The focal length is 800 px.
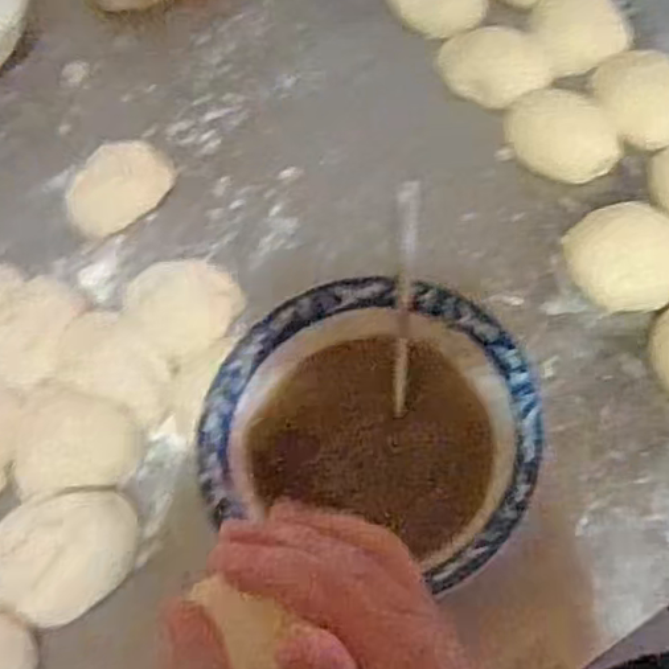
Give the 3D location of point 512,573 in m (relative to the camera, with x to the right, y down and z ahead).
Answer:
(0.093, 0.120, 0.422)

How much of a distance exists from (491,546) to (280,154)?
0.33 metres

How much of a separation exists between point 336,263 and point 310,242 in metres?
0.02

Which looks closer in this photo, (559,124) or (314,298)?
(314,298)

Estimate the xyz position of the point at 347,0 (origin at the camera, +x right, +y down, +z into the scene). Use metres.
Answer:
(0.012, -0.293, 0.672)

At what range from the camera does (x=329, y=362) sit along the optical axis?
1.492 feet

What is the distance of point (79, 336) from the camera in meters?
0.50

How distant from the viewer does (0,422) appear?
1.597 ft

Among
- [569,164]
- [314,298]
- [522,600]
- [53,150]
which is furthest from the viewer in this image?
[53,150]

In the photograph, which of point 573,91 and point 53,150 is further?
point 53,150

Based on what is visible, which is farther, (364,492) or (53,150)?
(53,150)

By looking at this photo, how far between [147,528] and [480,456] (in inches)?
7.35

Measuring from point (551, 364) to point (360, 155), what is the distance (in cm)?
21.0

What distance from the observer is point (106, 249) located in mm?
568

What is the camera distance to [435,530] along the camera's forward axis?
16.48 inches

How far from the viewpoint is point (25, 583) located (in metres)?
0.44

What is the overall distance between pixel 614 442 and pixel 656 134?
22.5 cm

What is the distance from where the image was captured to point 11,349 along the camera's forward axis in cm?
50.3

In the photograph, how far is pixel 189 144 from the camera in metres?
0.61

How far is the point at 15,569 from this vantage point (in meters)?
0.44

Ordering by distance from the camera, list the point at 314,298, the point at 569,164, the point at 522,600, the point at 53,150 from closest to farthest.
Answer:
the point at 522,600, the point at 314,298, the point at 569,164, the point at 53,150

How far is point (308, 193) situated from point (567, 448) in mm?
247

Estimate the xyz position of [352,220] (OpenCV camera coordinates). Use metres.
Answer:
(0.014, -0.081, 0.547)
